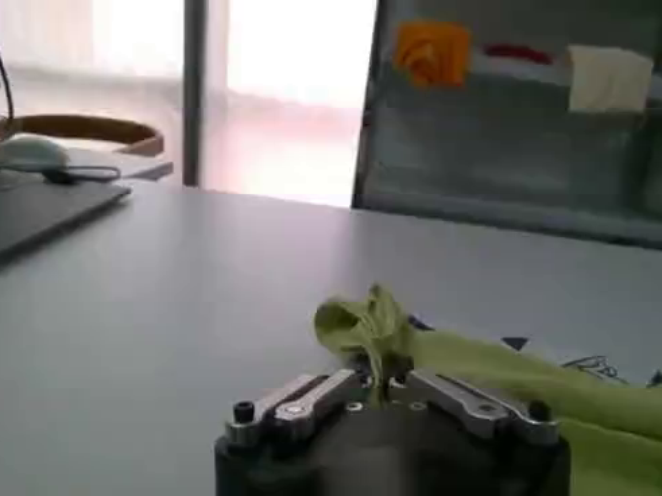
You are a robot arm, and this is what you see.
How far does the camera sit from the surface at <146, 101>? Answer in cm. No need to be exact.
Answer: 184 cm
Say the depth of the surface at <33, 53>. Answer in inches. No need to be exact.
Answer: 72 in
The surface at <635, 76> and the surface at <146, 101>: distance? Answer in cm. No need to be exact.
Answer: 170 cm
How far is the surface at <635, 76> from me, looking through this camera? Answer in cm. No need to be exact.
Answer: 107 cm
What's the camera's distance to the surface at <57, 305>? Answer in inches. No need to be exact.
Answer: 12 in
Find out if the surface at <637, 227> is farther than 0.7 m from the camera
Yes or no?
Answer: yes
